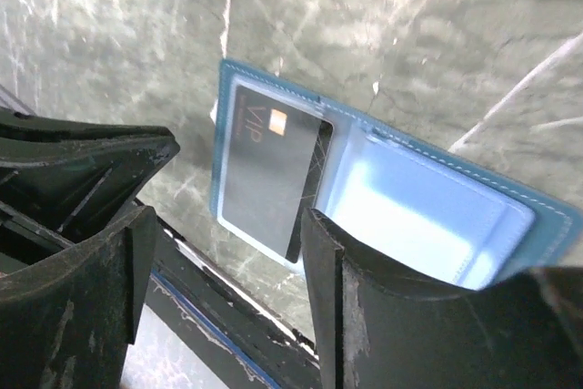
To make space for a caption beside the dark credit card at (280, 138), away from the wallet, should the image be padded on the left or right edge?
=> left
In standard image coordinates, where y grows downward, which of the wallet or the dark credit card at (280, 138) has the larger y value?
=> the wallet
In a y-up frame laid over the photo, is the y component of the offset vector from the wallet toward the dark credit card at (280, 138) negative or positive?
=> positive
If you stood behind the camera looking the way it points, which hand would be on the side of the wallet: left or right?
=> right
